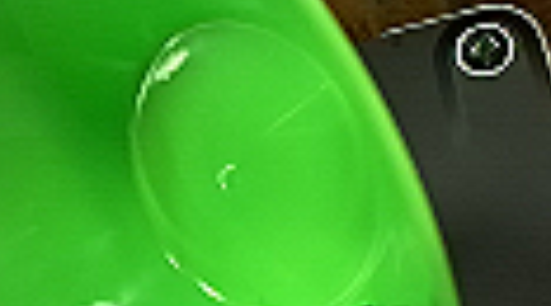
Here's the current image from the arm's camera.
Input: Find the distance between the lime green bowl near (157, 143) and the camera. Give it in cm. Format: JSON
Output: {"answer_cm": 17.7}
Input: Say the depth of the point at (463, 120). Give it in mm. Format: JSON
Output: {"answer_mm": 420}
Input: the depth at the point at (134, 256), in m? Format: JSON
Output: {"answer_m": 0.183}
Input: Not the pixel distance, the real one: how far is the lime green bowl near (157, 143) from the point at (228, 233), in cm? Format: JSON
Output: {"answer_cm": 4.6}
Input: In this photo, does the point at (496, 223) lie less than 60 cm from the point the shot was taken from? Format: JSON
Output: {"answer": true}
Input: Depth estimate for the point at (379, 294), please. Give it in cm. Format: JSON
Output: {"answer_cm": 13.2}
